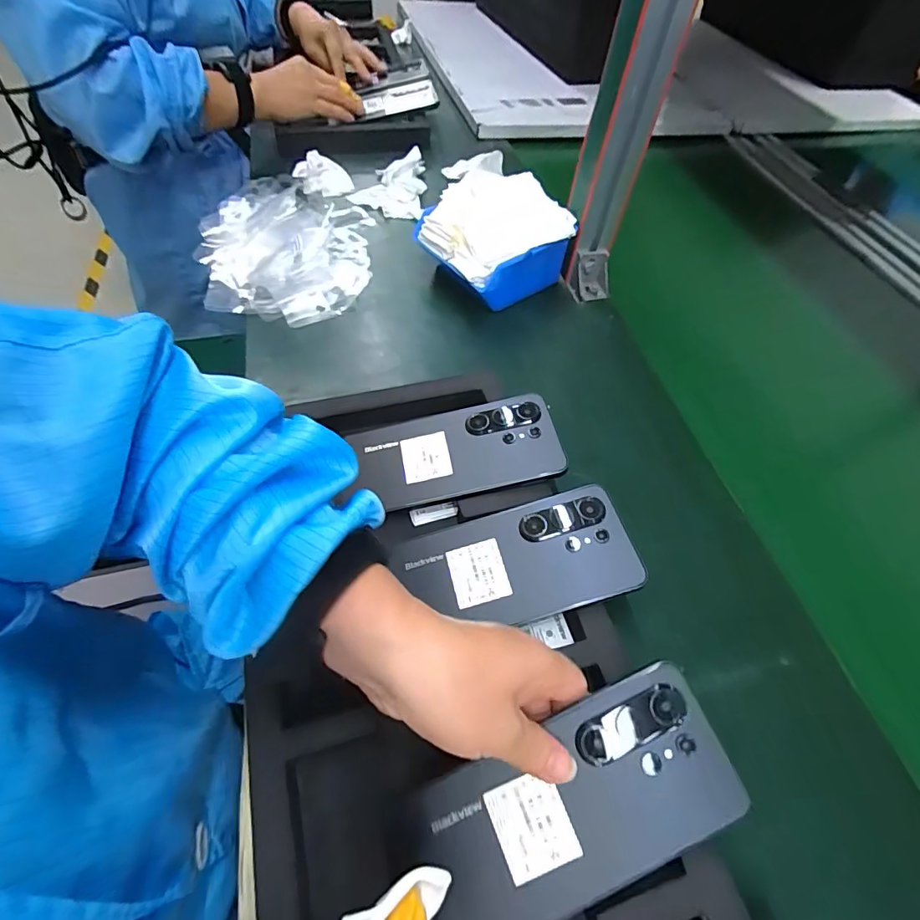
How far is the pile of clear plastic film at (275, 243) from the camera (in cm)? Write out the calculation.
Edges: (197, 254), (369, 254)
Actual size across the line of sight ≈ 18.7 cm
Size in the image = 369 − 197 = 172 px
Focal length ≈ 490 px
Distance = focal length × actual size / size in the image = 490 × 18.7 / 172 = 53.3 cm
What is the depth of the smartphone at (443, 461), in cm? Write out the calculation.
Edges: (354, 484), (559, 438)
Actual size across the line of sight ≈ 16.2 cm
Size in the image = √((559 − 354)² + (484 − 438)²) = 210 px
Distance = focal length × actual size / size in the image = 490 × 16.2 / 210 = 37.8 cm
